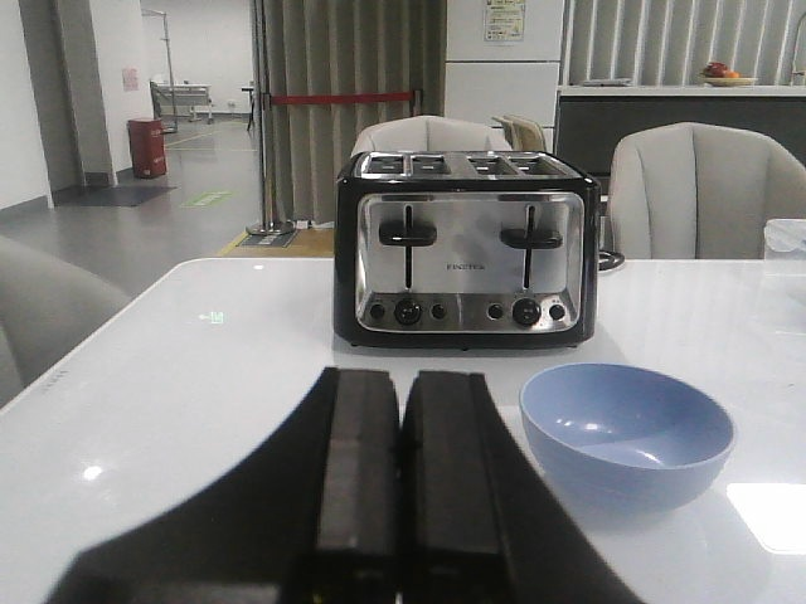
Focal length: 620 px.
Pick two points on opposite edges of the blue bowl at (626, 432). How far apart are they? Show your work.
Actual size ≈ 12.9 cm
Edges: (520, 401), (724, 461)
Apparent size = √((724 - 520)² + (461 - 401)²) = 213 px
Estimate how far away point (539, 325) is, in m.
0.60
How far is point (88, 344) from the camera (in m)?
0.66
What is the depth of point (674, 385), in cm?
45.4
